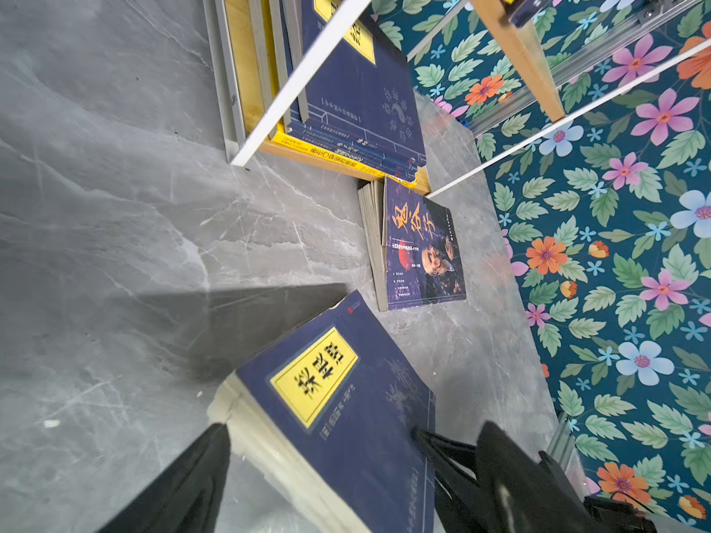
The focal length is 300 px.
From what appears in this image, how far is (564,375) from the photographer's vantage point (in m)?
0.732

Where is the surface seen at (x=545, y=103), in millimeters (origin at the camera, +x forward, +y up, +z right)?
(284, 145, 180)

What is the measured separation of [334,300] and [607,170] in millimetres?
720

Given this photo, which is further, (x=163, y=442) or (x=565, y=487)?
(x=565, y=487)

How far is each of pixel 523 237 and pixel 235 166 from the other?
755 mm

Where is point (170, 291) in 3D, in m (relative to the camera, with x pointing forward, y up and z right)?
(0.204, -0.016, -0.126)

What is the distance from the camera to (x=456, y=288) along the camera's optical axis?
46.9 centimetres

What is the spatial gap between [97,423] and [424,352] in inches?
12.82

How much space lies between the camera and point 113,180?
19.8cm

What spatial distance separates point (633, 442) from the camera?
25.45 inches

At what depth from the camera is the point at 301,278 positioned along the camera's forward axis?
28.3cm

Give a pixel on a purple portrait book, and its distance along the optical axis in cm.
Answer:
[422,253], 41.8 cm

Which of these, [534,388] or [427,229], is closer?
[427,229]

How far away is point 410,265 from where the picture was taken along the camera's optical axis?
1.277 ft

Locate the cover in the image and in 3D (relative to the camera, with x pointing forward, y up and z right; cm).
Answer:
[362,415], at (18.7, -8.8, 0.5)

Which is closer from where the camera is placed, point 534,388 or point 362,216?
point 362,216

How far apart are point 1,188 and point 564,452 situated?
919 mm

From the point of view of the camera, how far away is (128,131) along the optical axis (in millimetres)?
212

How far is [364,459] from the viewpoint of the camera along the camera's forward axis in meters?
0.162
